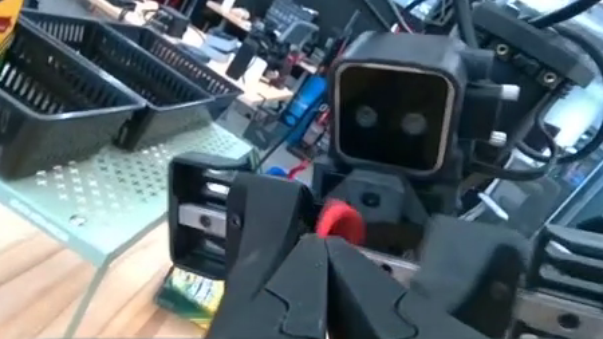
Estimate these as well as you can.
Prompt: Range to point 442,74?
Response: 0.155m

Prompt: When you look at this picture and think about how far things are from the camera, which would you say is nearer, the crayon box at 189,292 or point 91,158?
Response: Point 91,158

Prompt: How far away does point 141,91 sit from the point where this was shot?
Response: 0.442m

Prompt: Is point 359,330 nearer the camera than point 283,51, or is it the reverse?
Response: Point 359,330

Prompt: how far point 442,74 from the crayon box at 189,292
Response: 0.374m

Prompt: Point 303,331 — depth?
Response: 0.061m

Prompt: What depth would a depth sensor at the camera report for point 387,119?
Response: 0.172m

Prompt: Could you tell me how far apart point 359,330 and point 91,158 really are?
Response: 0.301m

